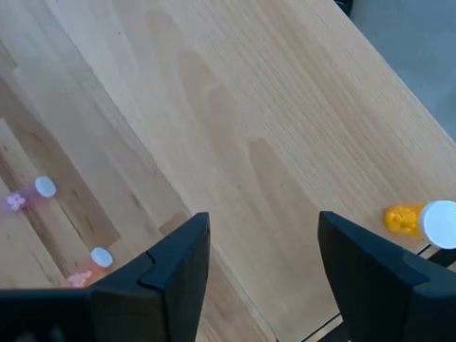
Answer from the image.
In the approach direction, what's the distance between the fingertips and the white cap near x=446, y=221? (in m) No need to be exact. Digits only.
0.05

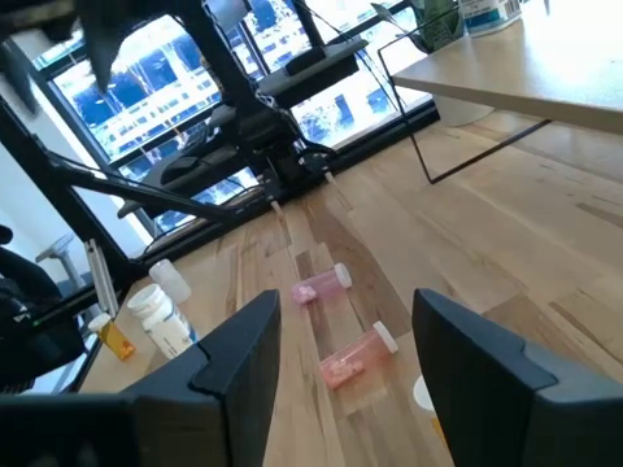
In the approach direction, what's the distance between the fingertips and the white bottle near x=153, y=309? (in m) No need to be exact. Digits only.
0.29

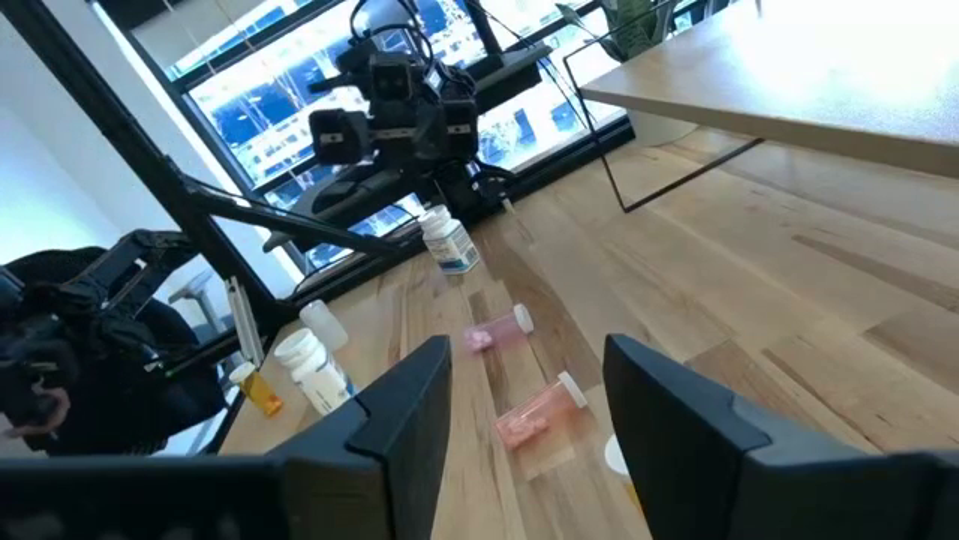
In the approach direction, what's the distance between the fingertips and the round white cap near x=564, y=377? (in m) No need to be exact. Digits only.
0.20

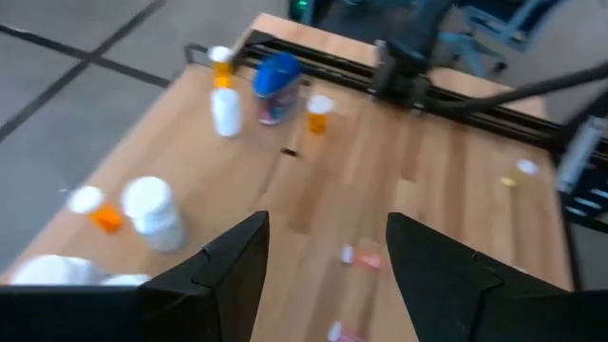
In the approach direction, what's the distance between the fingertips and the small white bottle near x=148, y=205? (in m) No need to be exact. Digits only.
0.15

